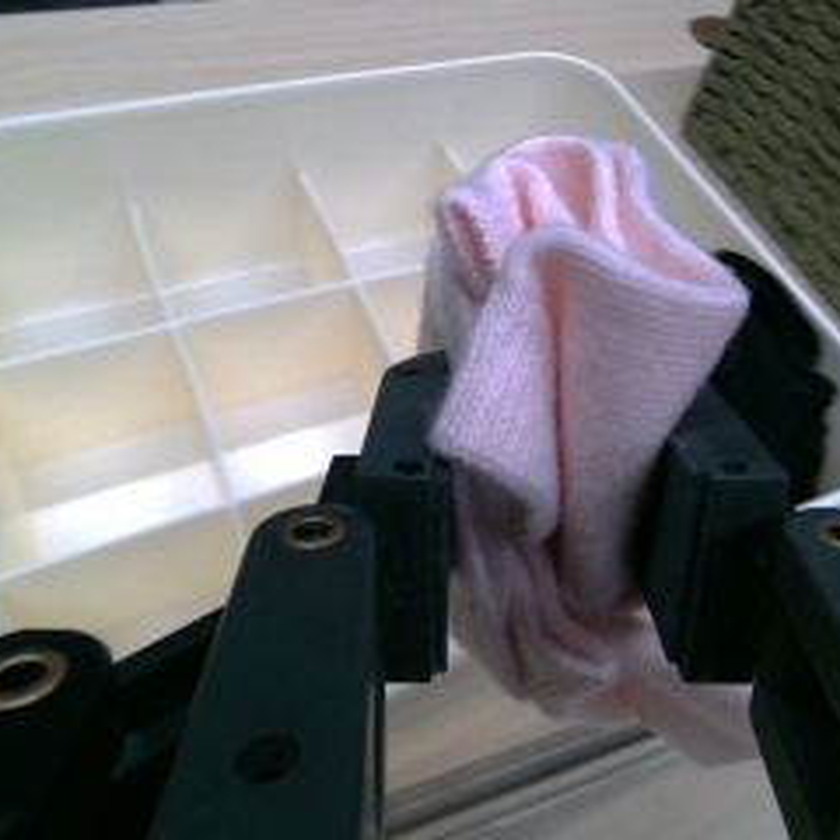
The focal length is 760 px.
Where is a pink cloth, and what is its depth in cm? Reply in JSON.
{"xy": [582, 306], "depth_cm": 8.4}
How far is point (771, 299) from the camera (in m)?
0.229
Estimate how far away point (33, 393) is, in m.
0.218
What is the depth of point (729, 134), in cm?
37.2
